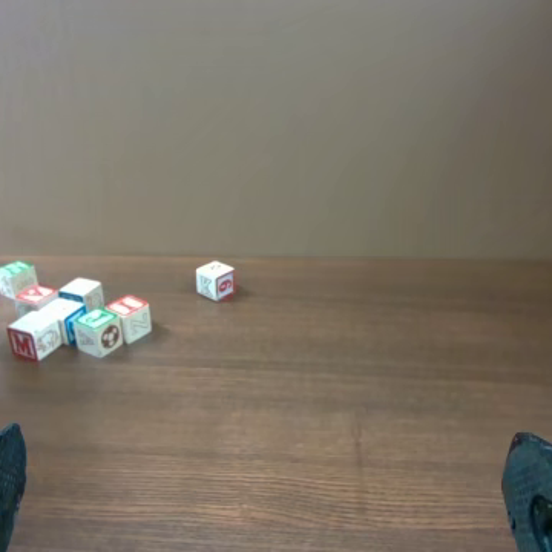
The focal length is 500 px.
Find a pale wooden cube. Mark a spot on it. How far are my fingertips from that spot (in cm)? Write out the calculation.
Where the fingertips would meet: at (264, 457), depth ~ 9.5 cm
Pale wooden cube: at (128, 307), depth ~ 45.7 cm
Forward = object depth - fingertip depth = 45.7 - 9.5 = 36.2 cm
Right of the fingertips ~ -12.6 cm
Down from the fingertips ~ -0.4 cm
Distance = sqrt(forward**2 + right**2 + down**2) = sqrt(36.2**2 + (-12.6)**2 + (-0.4)**2) = 38.3 cm
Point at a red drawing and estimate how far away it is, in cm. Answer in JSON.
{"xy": [22, 344], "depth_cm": 42.9}
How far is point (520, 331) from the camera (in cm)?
47.8
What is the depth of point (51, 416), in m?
0.37
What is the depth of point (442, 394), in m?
0.39
